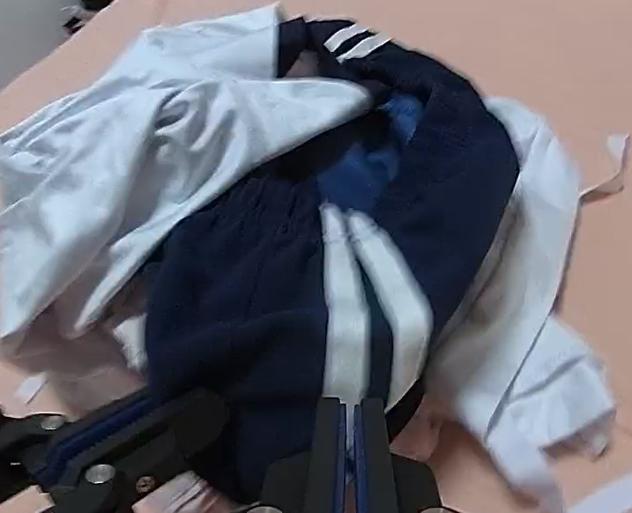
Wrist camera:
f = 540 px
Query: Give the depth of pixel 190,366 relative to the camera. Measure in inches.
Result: roughly 6.5 in
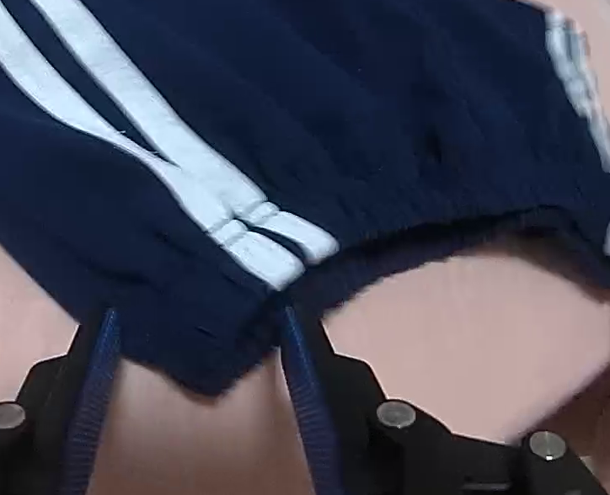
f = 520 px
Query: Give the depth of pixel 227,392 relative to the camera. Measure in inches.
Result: roughly 5.8 in
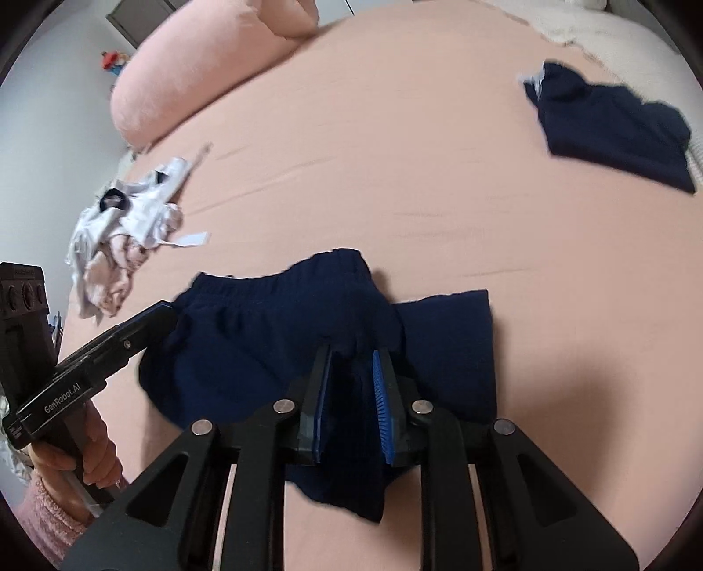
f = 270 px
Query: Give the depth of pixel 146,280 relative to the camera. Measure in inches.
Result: roughly 11.8 in
